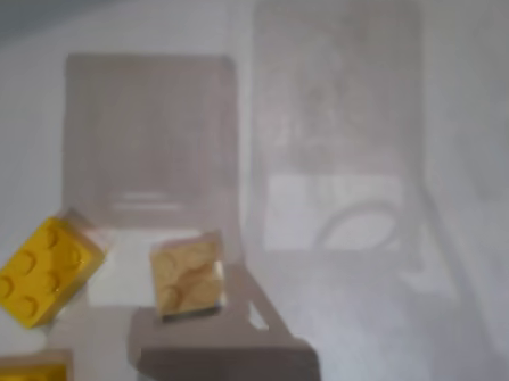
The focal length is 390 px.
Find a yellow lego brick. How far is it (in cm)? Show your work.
Position in the image: (48, 270)
Opposite edges: (9, 313), (79, 235)
Size in pixels = sqrt((79 - 9)**2 + (313 - 235)**2) = 105 px
Physical size ~ 2.7 cm
Distance = focal length * physical size / size in pixels = 390 * 2.7 / 105 = 10.0 cm
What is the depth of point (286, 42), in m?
0.12
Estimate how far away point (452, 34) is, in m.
0.12
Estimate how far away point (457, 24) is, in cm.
12.2
